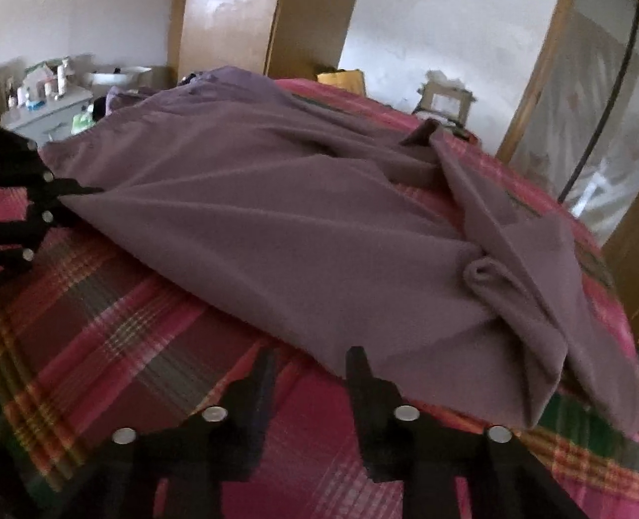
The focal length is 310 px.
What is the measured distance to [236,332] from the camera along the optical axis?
14.8cm

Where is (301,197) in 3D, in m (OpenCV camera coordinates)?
(-0.013, -0.046, 0.225)

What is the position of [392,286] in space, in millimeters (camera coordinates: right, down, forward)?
(44, 16, 182)

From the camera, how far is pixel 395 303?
0.571ft

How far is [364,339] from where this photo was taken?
0.154 meters

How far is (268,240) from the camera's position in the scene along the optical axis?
17.5 centimetres

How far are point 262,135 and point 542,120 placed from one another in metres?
1.638

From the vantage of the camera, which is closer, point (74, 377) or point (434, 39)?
point (74, 377)

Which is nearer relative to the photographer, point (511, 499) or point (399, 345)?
point (511, 499)

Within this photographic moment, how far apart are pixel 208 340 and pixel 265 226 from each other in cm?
7.3

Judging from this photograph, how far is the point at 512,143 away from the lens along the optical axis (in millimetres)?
1151

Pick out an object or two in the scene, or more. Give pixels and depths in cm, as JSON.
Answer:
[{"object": "plaid bedspread", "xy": [126, 332], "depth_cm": 13.0}]

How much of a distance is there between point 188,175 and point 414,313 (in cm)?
19.8

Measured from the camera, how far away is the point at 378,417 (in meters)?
0.074

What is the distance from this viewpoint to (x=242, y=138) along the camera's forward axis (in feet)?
0.938

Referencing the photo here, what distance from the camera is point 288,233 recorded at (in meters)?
0.179

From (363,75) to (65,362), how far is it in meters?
1.694

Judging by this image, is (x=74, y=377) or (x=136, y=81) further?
(x=136, y=81)
